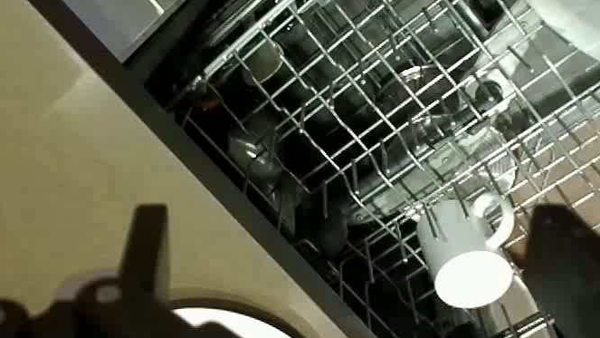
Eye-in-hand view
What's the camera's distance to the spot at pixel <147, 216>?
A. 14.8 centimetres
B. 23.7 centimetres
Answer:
A
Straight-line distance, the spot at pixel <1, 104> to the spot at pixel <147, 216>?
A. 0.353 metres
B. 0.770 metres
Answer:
A
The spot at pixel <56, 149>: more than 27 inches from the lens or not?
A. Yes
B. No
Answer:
B
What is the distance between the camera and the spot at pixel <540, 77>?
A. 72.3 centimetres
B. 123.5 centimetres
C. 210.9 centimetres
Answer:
A
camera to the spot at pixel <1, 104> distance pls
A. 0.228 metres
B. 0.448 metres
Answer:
B
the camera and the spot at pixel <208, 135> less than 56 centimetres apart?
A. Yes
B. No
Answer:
B
